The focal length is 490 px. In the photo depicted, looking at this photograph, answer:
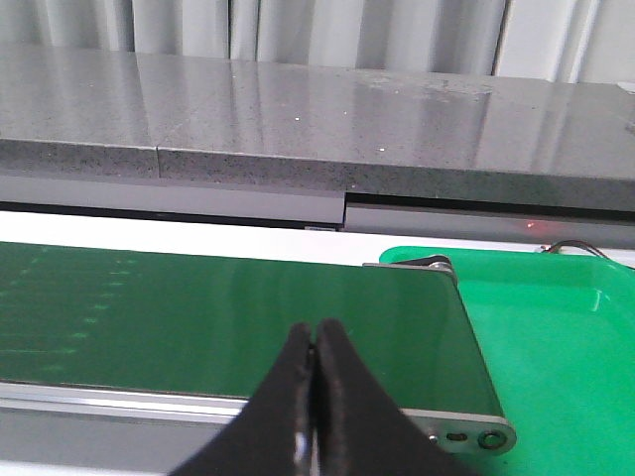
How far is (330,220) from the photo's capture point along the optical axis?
605 millimetres

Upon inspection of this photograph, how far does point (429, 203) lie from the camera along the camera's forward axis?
59.5 centimetres

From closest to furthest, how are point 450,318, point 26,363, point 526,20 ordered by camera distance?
point 26,363 → point 450,318 → point 526,20

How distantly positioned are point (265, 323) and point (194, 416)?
0.078m

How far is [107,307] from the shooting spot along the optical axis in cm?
34.4

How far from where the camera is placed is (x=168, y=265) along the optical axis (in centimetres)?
39.4

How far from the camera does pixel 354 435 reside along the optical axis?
2.70 inches

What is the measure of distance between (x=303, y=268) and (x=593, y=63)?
3.263 ft

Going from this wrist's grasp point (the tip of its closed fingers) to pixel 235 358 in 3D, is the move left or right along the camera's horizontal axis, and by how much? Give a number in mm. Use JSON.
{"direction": "left", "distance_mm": 52}

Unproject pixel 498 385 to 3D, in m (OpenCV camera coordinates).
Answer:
(0.147, 0.126, 0.392)

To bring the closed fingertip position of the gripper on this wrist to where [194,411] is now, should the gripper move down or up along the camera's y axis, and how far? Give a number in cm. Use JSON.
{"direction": "down", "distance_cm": 7.4}

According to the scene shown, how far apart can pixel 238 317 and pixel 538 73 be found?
39.88 inches

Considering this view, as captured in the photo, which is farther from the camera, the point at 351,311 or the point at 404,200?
the point at 404,200

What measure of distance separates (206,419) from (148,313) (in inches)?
3.70

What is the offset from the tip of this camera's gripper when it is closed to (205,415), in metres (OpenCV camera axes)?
(-0.065, 0.077, 0.166)

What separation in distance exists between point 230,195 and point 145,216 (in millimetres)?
118

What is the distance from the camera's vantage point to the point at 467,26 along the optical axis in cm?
106.9

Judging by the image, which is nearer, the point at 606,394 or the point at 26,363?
the point at 26,363

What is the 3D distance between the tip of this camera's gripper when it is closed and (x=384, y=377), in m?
0.197

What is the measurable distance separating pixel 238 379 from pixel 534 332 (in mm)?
297

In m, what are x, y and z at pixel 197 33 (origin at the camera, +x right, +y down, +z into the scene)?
(-0.254, -0.423, 1.075)

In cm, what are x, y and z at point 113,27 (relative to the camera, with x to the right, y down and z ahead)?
(-44.0, -43.8, 108.2)

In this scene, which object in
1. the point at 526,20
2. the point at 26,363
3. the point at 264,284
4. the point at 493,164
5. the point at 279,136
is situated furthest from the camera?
the point at 526,20

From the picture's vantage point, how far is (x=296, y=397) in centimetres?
8.0

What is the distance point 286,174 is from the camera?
56.8 cm

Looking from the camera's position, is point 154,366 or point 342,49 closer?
point 154,366

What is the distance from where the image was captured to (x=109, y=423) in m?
0.295
